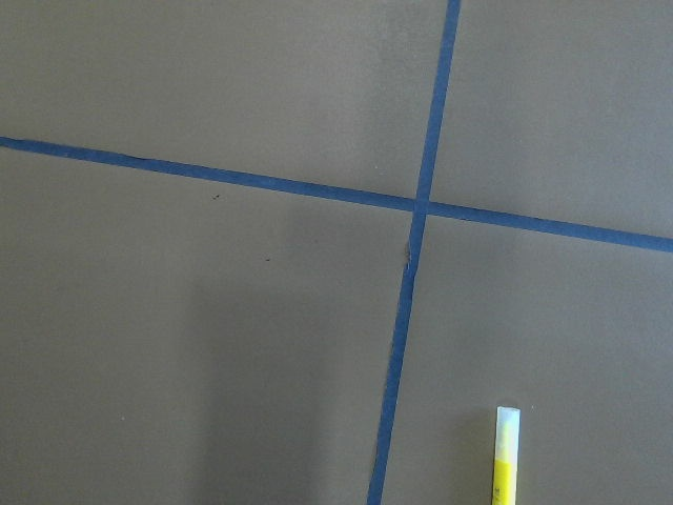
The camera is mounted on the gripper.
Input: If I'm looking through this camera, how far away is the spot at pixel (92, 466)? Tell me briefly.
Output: Depth: 370 mm.
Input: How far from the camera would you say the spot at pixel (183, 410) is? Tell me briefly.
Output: 371 mm or so.
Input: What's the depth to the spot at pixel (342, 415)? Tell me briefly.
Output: Maybe 364 mm.
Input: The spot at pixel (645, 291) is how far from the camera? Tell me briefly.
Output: About 360 mm from the camera.
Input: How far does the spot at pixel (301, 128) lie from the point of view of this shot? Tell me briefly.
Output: Around 388 mm.
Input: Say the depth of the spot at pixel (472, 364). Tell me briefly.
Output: 362 mm, roughly.
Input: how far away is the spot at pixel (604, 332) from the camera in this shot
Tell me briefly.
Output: Roughly 359 mm from the viewpoint.
